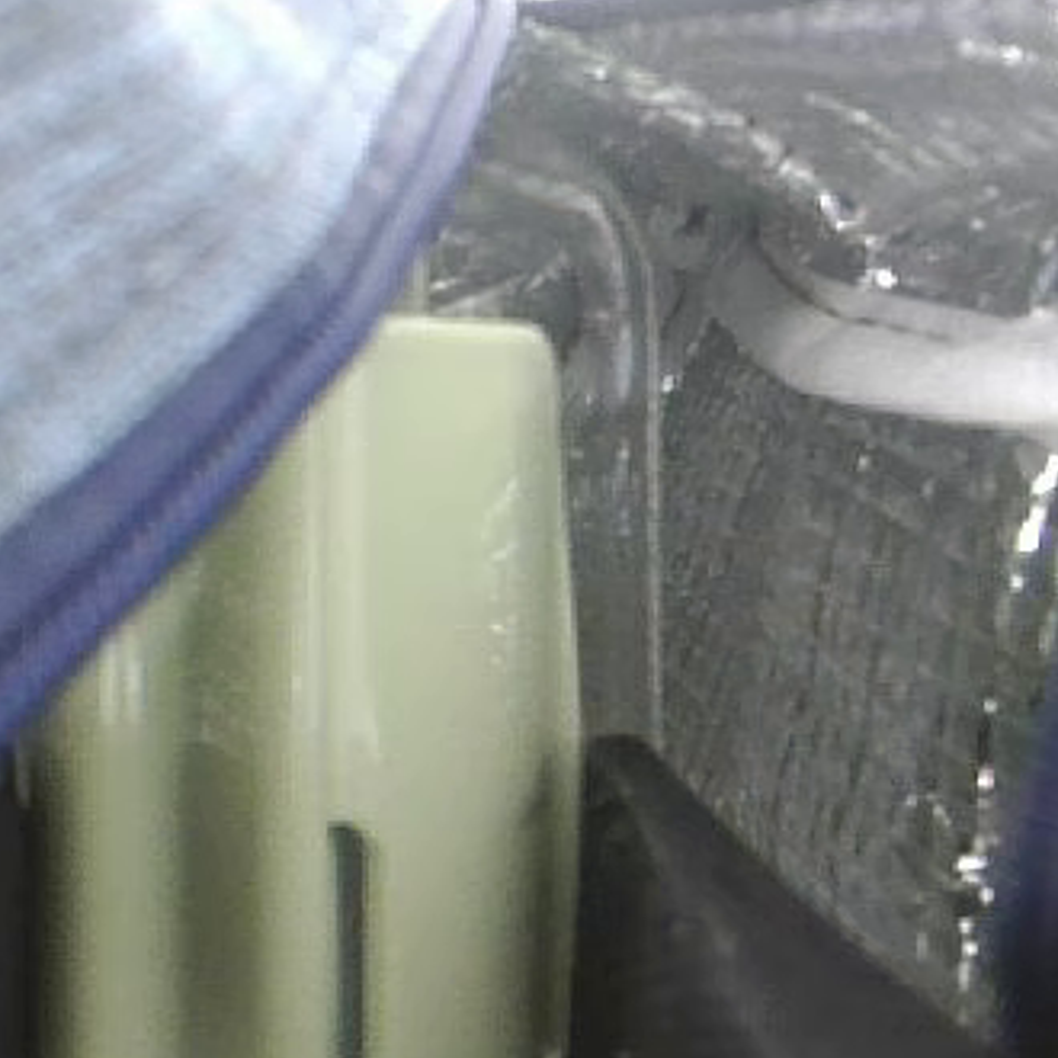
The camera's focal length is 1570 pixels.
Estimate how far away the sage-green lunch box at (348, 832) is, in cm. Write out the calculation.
Actual size ≈ 3.5 cm
Endpoints: (43, 824), (575, 838)
Size in the image = √((575 - 43)² + (838 - 824)²) = 532 px
Depth = focal length · actual size / size in the image = 1570 · 3.5 / 532 = 10.3 cm
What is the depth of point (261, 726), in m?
0.10
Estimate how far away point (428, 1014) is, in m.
0.10
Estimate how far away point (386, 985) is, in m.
0.10
